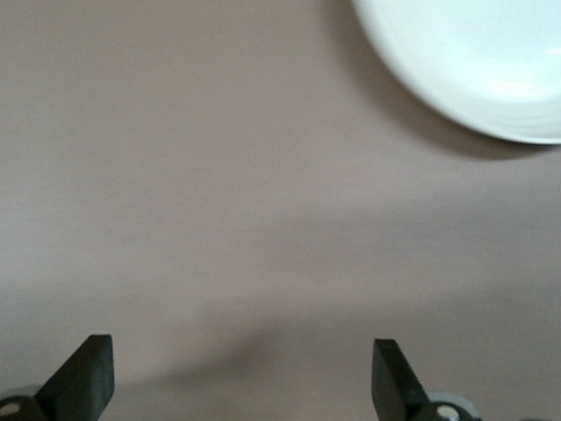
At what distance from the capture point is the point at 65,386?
11.9 centimetres

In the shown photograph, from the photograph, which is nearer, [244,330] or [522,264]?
[244,330]

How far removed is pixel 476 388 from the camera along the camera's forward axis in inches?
9.52

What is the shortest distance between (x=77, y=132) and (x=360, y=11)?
17.3cm

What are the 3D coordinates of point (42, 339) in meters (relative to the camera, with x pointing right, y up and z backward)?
(-0.118, -0.064, -0.217)

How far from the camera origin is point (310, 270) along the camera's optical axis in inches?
9.32

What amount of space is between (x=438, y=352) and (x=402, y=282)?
42 mm

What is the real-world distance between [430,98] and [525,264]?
110 mm

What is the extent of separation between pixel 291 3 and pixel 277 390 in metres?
0.212

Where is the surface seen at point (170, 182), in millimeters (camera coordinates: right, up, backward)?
(-59, 15, -232)

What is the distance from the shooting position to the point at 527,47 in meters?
0.262

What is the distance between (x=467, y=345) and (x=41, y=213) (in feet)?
0.775

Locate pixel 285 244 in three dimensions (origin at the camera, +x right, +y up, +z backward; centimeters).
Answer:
(0.2, -1.8, -23.6)

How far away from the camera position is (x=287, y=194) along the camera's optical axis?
23.9cm

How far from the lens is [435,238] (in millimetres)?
247

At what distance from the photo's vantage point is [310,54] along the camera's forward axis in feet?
0.813

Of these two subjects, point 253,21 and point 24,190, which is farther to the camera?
point 253,21

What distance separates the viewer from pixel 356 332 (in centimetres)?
23.7

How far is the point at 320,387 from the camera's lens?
0.232 metres

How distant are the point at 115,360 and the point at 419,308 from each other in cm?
16.1

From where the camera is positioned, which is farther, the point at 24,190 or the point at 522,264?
the point at 522,264
